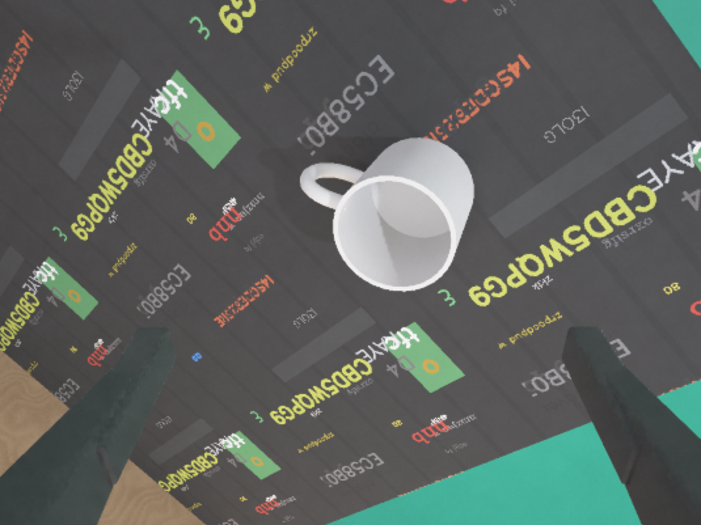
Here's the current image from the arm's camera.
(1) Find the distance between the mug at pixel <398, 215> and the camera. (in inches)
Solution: 16.2
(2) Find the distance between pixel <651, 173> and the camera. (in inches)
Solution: 13.5
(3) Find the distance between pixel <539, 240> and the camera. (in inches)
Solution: 15.3
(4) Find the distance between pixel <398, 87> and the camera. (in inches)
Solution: 14.5
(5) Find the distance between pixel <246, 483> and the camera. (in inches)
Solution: 25.7
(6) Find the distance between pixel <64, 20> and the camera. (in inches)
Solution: 16.9
